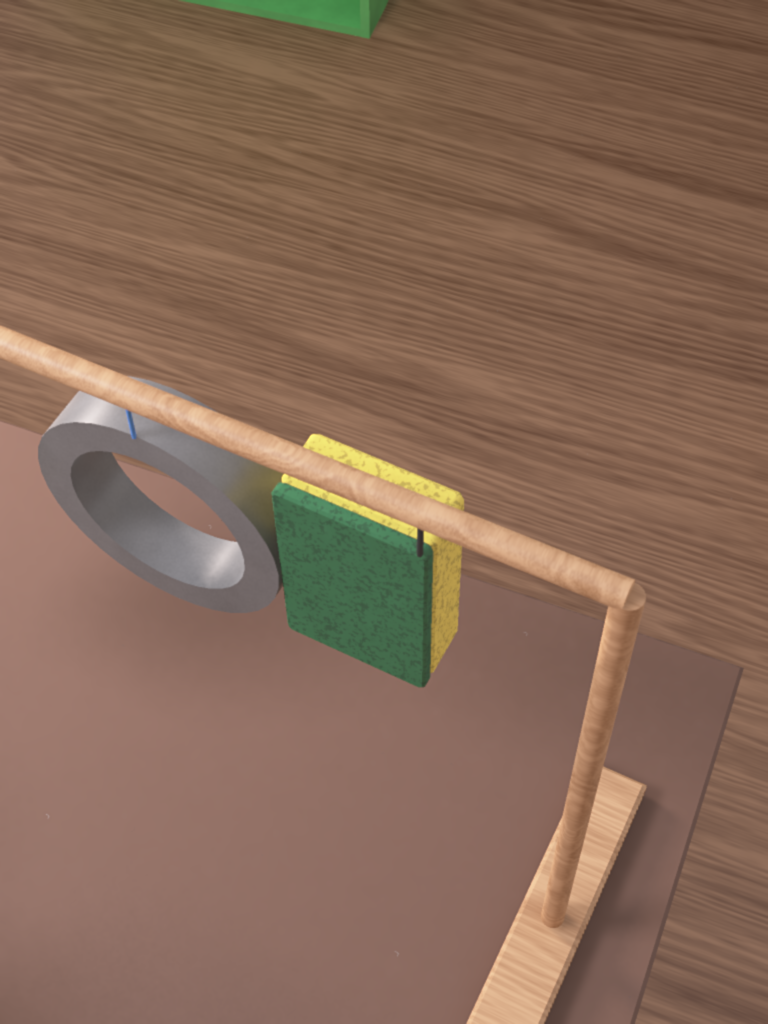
Camera-to-pixel x=556, y=579 range? Measure in centimetres. Answer: About 47.2 cm.
Looking at this photo, what's the depth of the sponge at pixel x=367, y=571? Measure in centimetres. Answer: About 53.2 cm.
Of pixel x=491, y=995 and pixel x=345, y=129, is the latter farther from the camera? Write 1 for yes and 0 for no. Answer: 1
Which would the camera see as farther away: pixel x=652, y=515 or pixel x=128, y=986? Answer: Pixel x=652, y=515.
i need the depth for pixel x=457, y=378
Measure in centimetres. Answer: About 192.7 cm.
Does pixel x=558, y=798 fall at a range of less than 100 cm from the camera? Write 1 for yes and 0 for no. Answer: 1
If you measured straight from pixel x=457, y=378 to the sponge at pixel x=367, y=571 with a ruler, what would you get? Measure in centimetres. Answer: About 141.1 cm.
